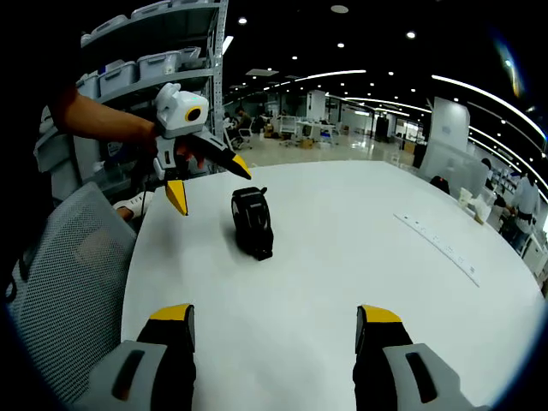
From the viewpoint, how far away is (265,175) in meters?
0.574

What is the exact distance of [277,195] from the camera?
45.1 cm

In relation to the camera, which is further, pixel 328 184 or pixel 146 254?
pixel 328 184

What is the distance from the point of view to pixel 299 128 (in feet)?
14.693

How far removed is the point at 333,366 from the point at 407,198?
1.833ft

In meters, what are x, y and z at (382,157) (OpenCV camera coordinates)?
(2.730, -1.599, 3.939)

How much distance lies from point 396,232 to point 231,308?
1.149 feet

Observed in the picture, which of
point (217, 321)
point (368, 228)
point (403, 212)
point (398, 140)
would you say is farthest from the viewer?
point (398, 140)

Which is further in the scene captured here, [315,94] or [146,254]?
[315,94]

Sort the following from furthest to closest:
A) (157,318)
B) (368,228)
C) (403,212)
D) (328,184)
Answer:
(328,184), (403,212), (368,228), (157,318)

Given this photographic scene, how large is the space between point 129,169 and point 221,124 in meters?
0.679

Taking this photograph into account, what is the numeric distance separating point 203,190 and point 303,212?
11.38 inches

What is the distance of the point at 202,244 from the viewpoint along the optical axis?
29.1 cm

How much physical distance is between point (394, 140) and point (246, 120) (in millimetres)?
4625

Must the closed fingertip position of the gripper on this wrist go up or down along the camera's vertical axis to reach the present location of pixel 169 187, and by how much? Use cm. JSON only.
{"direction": "up", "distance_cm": 10.4}

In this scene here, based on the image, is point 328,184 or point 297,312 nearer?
point 297,312

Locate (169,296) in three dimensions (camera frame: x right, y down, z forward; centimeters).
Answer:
(-14.5, 10.5, 19.6)

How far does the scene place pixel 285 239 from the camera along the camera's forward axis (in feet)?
1.014

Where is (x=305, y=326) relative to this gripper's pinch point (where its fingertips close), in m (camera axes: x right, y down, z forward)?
(0.028, 0.060, 0.052)

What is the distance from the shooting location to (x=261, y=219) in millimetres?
257

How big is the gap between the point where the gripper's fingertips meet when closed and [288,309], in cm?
8.6

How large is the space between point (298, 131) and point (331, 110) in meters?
1.684

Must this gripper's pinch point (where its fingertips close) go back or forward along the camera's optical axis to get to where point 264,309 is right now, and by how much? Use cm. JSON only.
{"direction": "forward", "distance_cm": 7.1}

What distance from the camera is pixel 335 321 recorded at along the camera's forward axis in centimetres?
18.1

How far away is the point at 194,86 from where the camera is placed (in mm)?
977

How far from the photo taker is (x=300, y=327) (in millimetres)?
177

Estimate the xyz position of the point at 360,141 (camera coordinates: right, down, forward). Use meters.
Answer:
(2.445, -2.271, 4.598)
